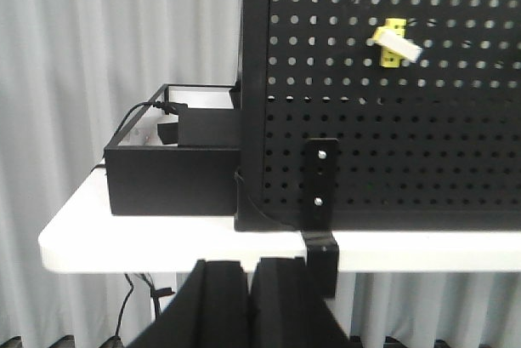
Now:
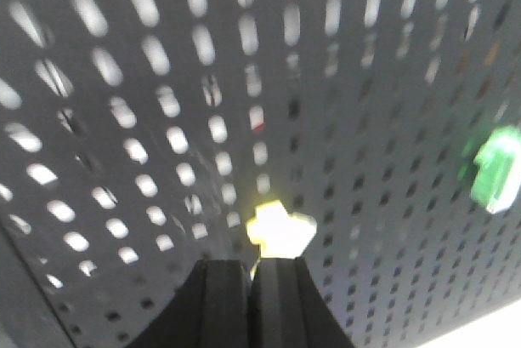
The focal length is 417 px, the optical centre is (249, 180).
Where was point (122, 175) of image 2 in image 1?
out of view
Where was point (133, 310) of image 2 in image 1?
[300, 63]
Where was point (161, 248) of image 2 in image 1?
[329, 23]
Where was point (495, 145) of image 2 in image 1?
out of view
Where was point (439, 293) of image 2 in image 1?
[500, 162]
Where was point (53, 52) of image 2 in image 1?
out of view
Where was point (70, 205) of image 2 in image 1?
out of view
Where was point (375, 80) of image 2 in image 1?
out of view
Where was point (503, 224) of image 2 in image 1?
out of view
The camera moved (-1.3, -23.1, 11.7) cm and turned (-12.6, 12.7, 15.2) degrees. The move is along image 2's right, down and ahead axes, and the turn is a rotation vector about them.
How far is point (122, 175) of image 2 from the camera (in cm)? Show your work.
Match in image 1: out of view, so can't triangulate
Estimated depth ≈ 16.1 cm
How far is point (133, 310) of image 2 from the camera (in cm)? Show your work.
Match in image 1: (300, 63)
Lens distortion: small
Without the rotation = (300, 63) rotated by (12.6, -12.7, -15.2) degrees = (159, -42)
Shift in y = -42 − 310 = -352 px
Pixels from centre = -42 − 180 = -222 px
Depth = (focal length × move down − pixels from centre × move ahead) / shift = (417 × (-23.1) − (-222) × 11.7) / (-352) = (-9632.7 − (-2597.4)) / (-352) = -7035.3 / (-352) = 20.0 cm
